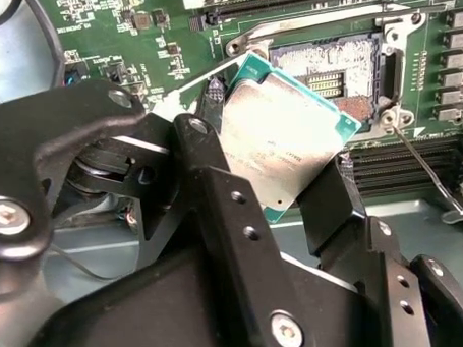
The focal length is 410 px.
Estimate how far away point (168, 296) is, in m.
0.073
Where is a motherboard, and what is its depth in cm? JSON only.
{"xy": [126, 22], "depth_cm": 20.2}
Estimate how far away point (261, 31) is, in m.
0.202
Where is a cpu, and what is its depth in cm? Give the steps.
Pixel: (278, 149)
Endpoints: (224, 107), (317, 174)
Size in the image = √((317 − 224)² + (174 − 107)²) = 115 px
True size ≈ 4.2 cm
Depth = focal length × true size / size in the image = 410 × 4.2 / 115 = 15.0 cm
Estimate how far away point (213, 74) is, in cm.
21.8
